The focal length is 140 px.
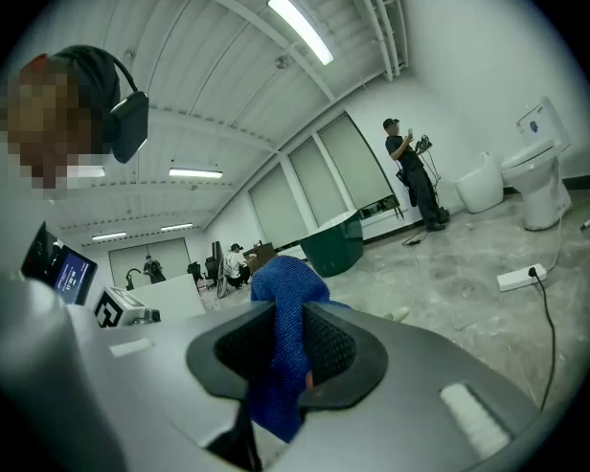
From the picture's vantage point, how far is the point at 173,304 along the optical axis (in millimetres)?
1000

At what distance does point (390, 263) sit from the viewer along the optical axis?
1158 millimetres

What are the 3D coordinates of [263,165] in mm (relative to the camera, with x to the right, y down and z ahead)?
(-807, -1852, 3491)

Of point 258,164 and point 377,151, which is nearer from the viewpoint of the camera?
point 377,151

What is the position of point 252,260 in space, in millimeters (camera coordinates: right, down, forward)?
(-1000, 590, 3303)

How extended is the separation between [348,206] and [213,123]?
2772 mm

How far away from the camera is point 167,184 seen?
8.203 ft

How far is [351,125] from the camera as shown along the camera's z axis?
2270 mm

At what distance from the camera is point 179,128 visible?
156.2cm

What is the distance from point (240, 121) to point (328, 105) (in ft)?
5.357

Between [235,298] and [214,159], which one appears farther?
[214,159]

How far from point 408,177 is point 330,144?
1756 millimetres

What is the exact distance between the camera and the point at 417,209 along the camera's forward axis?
1860 mm

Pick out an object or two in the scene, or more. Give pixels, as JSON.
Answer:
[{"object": "cloth", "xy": [286, 287]}, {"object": "white toilet", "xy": [539, 181]}, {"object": "power strip", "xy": [520, 276]}]

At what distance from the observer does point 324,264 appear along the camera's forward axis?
5.010ft

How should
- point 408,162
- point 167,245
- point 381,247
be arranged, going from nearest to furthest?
point 408,162, point 381,247, point 167,245

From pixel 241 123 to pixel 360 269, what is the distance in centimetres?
295.3

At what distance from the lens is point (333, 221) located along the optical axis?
2.406 m
